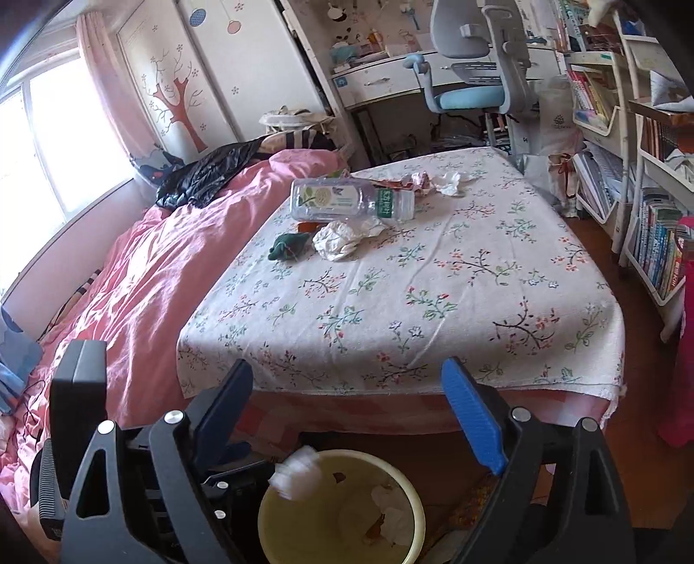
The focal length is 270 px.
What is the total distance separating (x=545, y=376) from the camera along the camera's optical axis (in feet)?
0.570

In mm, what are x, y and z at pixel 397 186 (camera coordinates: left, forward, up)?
(-78, 384, 162)

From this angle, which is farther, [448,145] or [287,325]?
[448,145]

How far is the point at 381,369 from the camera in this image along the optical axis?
221mm

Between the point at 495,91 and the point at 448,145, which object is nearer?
the point at 495,91

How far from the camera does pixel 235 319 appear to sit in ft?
0.981

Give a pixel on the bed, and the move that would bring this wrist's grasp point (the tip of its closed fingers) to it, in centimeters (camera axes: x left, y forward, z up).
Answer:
(433, 304), offset (-7.0, 8.1, 2.6)

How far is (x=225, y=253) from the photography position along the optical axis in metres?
0.467

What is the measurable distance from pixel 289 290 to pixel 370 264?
0.099 metres

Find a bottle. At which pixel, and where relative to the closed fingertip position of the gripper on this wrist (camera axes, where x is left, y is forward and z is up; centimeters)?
(347,200), offset (0.0, 19.1, 15.1)

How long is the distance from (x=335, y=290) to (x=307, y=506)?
36.4cm

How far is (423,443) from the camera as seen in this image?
0.487m

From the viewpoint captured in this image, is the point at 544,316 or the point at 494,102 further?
the point at 494,102

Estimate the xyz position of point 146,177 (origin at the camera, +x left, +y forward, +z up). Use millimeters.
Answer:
(1160, 1116, 662)

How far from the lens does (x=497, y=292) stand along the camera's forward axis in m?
0.192

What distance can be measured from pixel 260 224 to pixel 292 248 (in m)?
0.236

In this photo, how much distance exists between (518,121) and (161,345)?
1.365 m

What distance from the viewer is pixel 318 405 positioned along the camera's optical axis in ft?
1.230

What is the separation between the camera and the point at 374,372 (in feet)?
0.744
